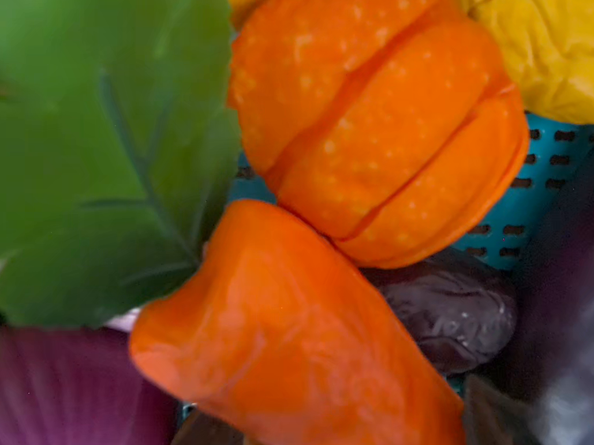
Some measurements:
<question>If someone looked at this image through the back of the sheet, on which side of the orange toy carrot @ x=301, y=340 would they see the purple onion @ x=1, y=430, right or left?</question>
<answer>right</answer>
<question>If rows were numbered upward starting from the bottom edge, which of the purple onion @ x=1, y=430 or the orange toy carrot @ x=301, y=340 would be in a lower-numbered row?</question>
<answer>the purple onion</answer>
<question>Leave the rightmost of the two items and take the other. Which one gets taken, the purple onion @ x=1, y=430 or the orange toy carrot @ x=301, y=340?</question>
<answer>the purple onion</answer>
